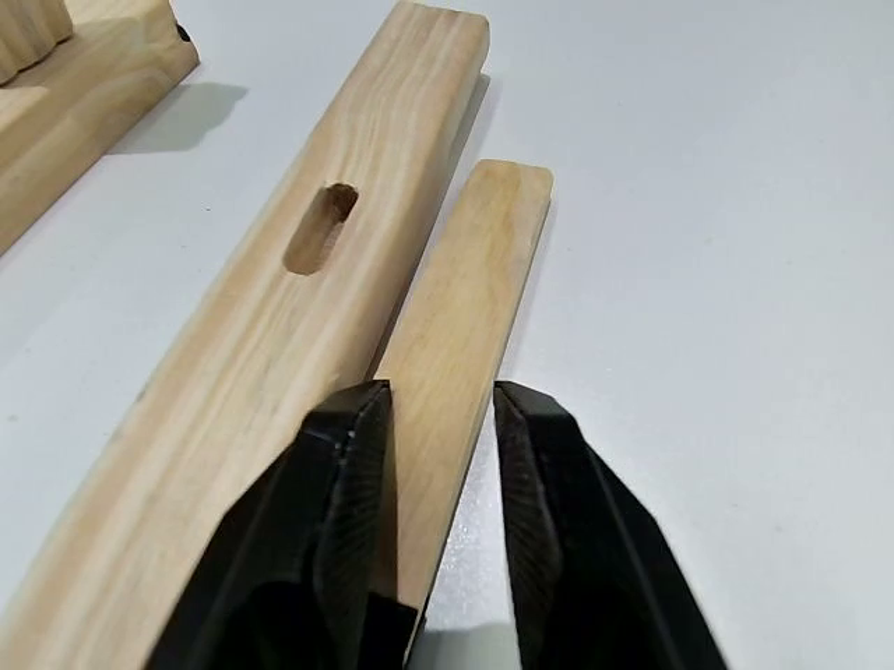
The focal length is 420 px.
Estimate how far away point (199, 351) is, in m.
0.095
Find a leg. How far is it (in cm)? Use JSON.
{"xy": [314, 299], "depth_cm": 10.1}
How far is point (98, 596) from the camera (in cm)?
7.3
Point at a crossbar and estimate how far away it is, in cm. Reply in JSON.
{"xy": [475, 279], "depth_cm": 11.5}
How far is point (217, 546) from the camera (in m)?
0.060
